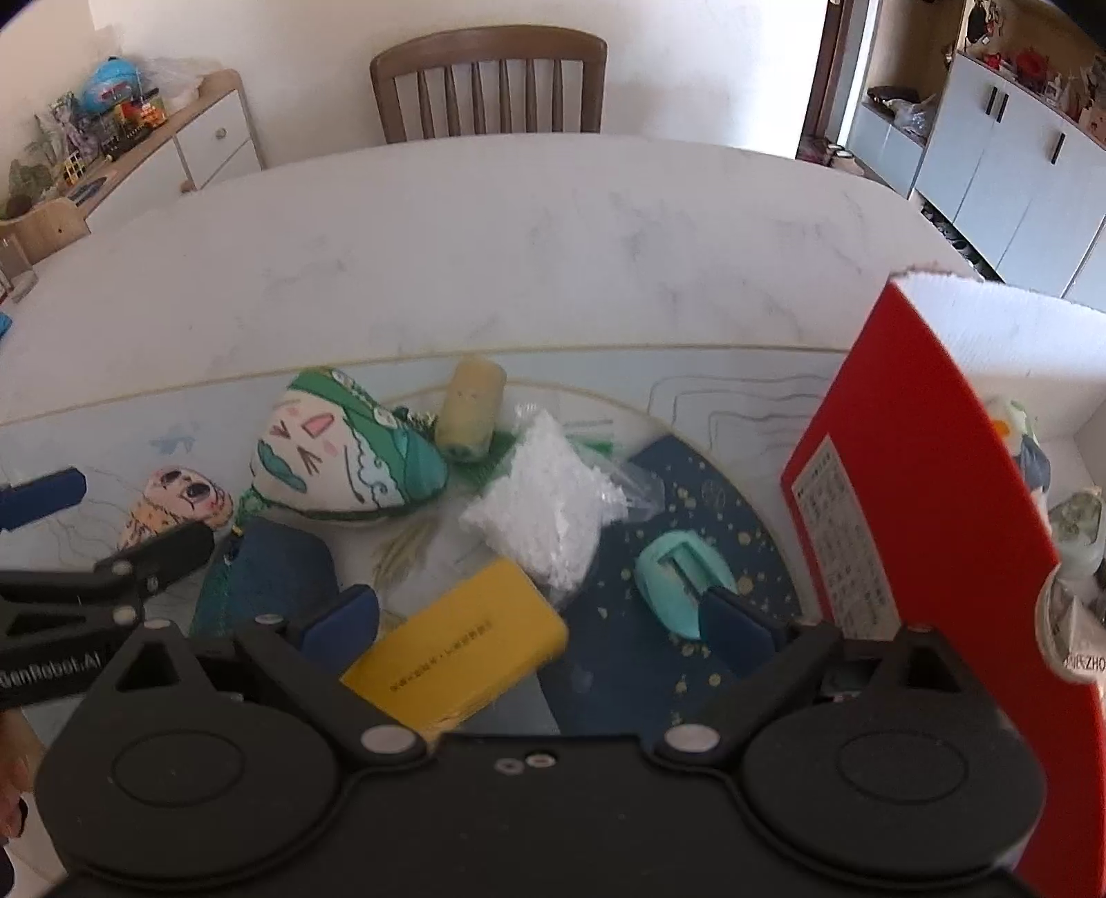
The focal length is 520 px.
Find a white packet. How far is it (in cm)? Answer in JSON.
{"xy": [543, 501], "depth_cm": 17.8}
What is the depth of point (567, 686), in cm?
16.5
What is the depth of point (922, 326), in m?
0.108
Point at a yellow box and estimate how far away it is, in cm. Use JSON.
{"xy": [460, 646], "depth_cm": 14.1}
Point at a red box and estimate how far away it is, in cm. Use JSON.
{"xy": [919, 498], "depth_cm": 11.8}
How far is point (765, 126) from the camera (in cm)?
94.1
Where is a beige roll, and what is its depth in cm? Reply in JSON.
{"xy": [471, 412], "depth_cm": 20.4}
